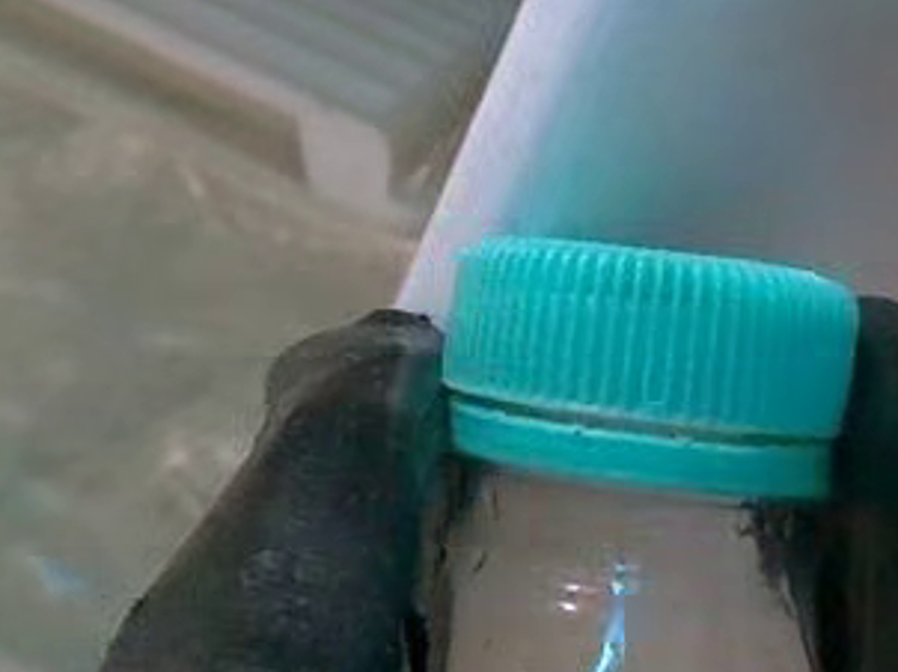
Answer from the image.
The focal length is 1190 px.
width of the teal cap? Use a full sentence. The estimated width of the teal cap is 1.6 centimeters.
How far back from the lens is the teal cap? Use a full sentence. In camera coordinates, the teal cap has a depth of 8.1 centimeters.
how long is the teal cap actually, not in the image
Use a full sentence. The longest side of the teal cap is approximately 2.9 centimeters.
